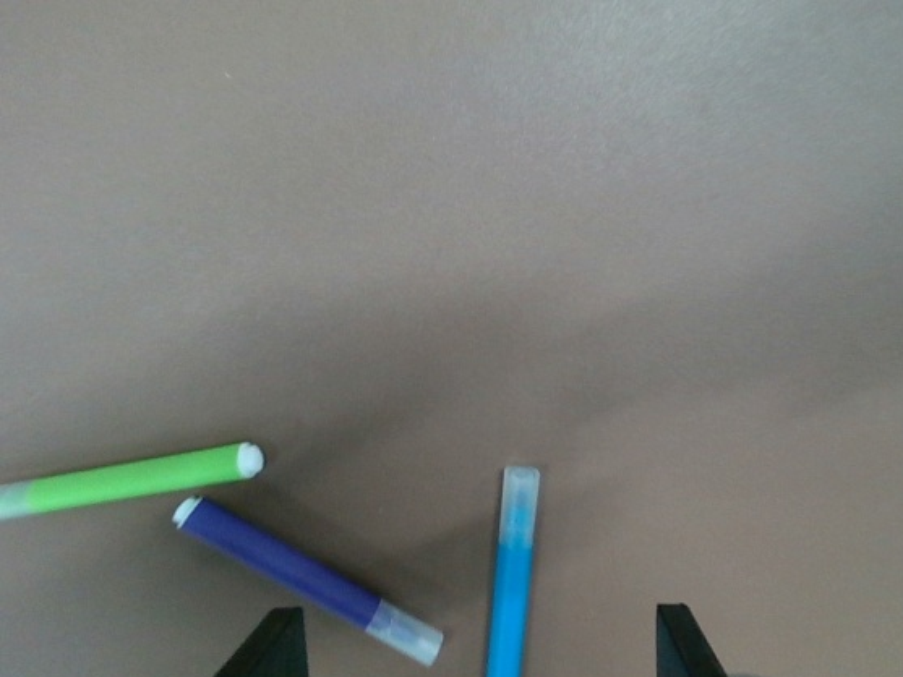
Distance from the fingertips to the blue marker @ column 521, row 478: 11.1 cm.
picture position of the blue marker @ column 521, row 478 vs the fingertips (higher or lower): Higher.
